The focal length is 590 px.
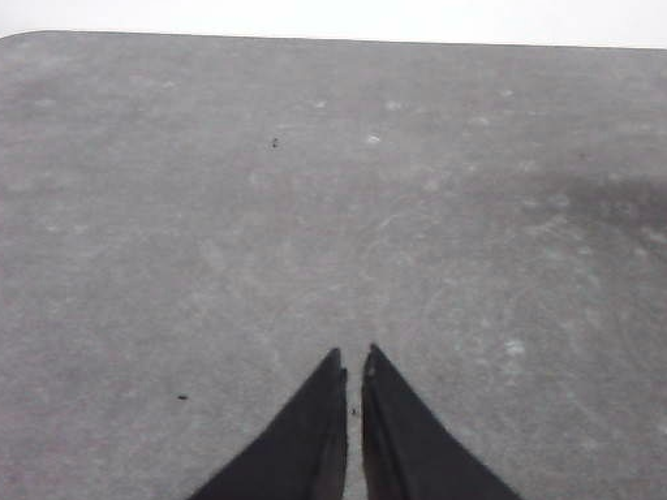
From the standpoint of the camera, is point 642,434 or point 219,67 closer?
point 642,434

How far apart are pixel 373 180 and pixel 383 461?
1.120 feet

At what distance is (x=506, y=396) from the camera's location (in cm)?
25.9

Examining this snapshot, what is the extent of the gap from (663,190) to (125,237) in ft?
1.175

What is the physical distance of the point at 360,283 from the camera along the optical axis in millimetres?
322

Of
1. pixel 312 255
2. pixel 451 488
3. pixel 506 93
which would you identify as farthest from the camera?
pixel 506 93

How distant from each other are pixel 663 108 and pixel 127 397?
1.673 feet

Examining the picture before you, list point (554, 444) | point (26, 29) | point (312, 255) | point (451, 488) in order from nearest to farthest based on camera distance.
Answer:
point (451, 488), point (554, 444), point (312, 255), point (26, 29)

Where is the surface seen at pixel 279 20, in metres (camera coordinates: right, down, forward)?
(-0.062, -0.264, 0.673)

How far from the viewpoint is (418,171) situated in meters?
0.428

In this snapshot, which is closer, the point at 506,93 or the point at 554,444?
the point at 554,444

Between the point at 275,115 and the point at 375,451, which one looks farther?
the point at 275,115

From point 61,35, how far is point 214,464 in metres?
0.621

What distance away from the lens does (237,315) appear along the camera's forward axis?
30.1cm

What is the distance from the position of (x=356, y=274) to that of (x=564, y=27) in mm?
497

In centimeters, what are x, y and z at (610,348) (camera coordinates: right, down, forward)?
(13.2, 4.7, 28.2)

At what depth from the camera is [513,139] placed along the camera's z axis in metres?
0.472

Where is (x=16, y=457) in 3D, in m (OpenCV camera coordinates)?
(-0.121, 0.079, 0.236)

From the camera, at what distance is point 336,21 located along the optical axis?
0.670 meters

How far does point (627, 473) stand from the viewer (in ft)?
0.750

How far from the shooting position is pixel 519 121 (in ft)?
1.648

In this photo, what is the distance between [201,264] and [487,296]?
15.8 centimetres

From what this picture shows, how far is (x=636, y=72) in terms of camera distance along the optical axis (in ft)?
2.001
